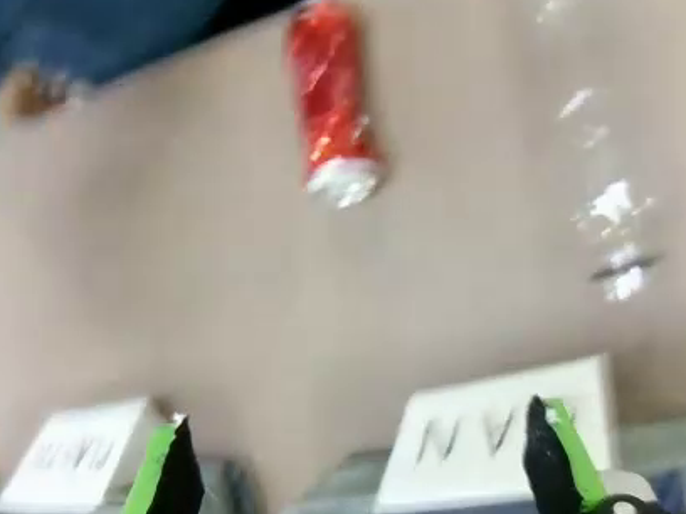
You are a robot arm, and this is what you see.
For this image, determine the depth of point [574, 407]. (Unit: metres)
0.315 m
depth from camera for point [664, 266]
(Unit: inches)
14.0 in
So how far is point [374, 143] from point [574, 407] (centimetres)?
22.7 cm
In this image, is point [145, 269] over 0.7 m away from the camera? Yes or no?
no
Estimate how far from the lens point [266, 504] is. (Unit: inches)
17.2 in
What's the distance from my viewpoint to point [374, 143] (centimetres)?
43.1 cm
